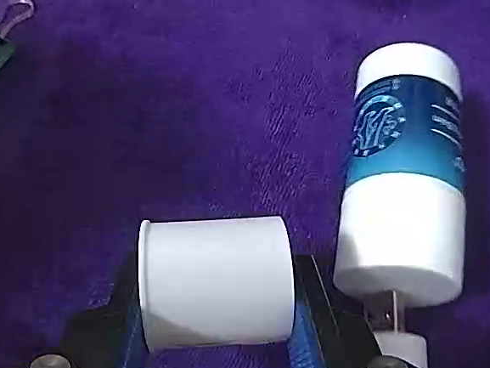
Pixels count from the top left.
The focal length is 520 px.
**Which way, left or right, should the view swing so the shot moves off the white cap located at 216,278 and onto the blue-and-white bottle located at 405,179?**
right

**Tapping the white cap located at 216,278 on its right side as the camera sees it: will that move the white cap located at 216,278 away from the blue-and-white bottle located at 405,179?**
yes

